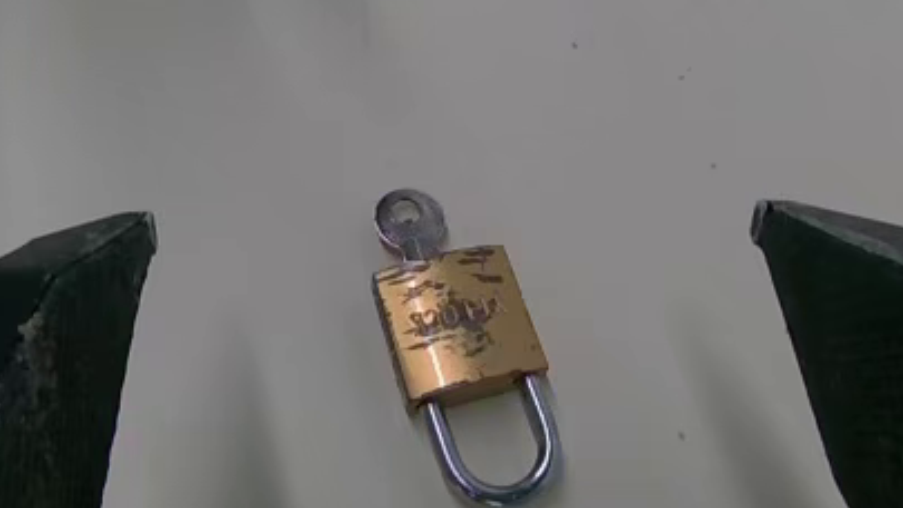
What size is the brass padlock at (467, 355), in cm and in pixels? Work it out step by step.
True size ≈ 6.0 cm
Edge pixels: (405, 189), (522, 500)
Size in pixels = sqrt((522 - 405)^2 + (500 - 189)^2) = 332 px
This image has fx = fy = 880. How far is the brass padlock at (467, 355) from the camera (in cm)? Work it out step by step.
Distance = focal length * true size / size in pixels = 880 * 6.0 / 332 = 15.9 cm
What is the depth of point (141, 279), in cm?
10.0
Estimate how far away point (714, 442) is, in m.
0.149
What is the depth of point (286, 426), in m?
0.149
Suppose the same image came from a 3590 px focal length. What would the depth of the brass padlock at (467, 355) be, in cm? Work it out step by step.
Distance = focal length * true size / size in pixels = 3590 * 6.0 / 332 = 64.9 cm
